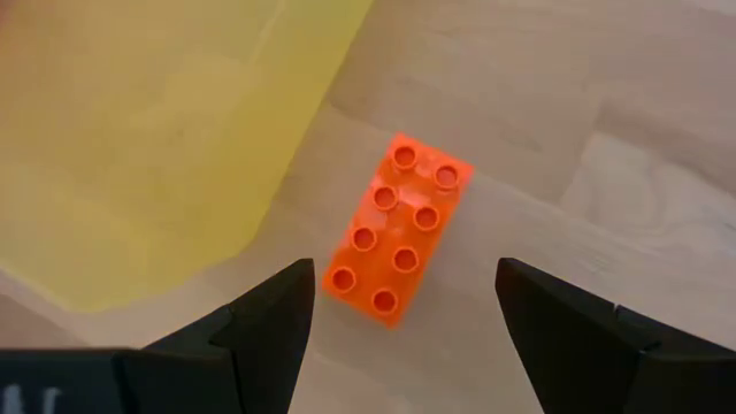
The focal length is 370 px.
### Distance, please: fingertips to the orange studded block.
2.1 centimeters

